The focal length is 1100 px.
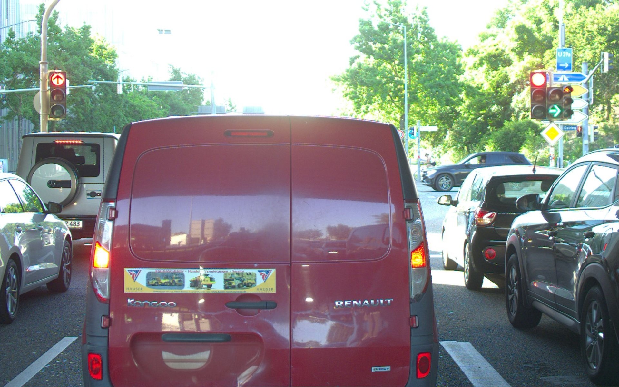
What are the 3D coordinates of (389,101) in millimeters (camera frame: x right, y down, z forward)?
(5610, -5948, 75240)

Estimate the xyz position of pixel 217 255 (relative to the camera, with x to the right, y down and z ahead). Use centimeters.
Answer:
(-41, 30, 506)

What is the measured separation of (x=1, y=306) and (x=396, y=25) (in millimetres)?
65575

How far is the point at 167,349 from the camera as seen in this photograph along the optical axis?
200 inches

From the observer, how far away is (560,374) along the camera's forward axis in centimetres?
823

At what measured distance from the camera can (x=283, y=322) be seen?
510cm

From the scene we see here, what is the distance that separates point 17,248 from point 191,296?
556 centimetres

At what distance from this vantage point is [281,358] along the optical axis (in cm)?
510

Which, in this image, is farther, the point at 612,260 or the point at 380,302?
the point at 612,260

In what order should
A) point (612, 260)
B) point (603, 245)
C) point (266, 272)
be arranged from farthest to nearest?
1. point (603, 245)
2. point (612, 260)
3. point (266, 272)

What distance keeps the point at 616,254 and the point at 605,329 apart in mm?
619

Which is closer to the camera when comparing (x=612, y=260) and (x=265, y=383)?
(x=265, y=383)

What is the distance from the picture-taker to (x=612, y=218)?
7.71 meters

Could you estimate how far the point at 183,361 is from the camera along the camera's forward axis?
5102 millimetres

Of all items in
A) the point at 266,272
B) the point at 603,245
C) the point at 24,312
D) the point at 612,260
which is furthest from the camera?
the point at 24,312

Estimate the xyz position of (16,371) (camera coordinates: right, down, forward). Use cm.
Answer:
(-214, 133, 815)

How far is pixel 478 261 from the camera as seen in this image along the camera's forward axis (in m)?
13.1

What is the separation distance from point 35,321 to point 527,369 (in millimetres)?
4857

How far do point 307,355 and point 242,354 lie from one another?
303mm

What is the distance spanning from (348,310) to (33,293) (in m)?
6.54

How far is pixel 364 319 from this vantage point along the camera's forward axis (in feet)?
16.8

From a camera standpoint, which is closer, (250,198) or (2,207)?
(250,198)

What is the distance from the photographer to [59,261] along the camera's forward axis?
39.3ft
